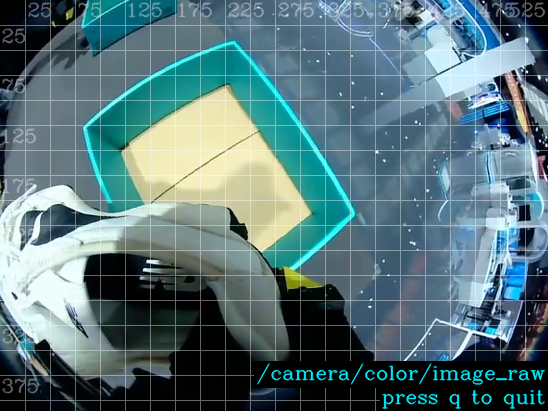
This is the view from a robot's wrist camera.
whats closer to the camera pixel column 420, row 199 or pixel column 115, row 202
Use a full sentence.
Looking at pixel column 420, row 199 and pixel column 115, row 202, the camera sits closer to pixel column 115, row 202.
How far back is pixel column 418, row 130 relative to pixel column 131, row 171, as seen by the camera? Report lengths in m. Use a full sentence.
Pixel column 418, row 130 is farther from the camera than pixel column 131, row 171 by 0.259m.
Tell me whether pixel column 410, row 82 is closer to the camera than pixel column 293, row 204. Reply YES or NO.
NO.
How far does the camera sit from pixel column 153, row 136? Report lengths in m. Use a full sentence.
Pixel column 153, row 136 has a depth from the camera of 0.330m.
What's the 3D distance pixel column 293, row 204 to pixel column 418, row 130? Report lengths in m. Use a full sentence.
The vector from pixel column 293, row 204 to pixel column 418, row 130 has a length of 0.636m.
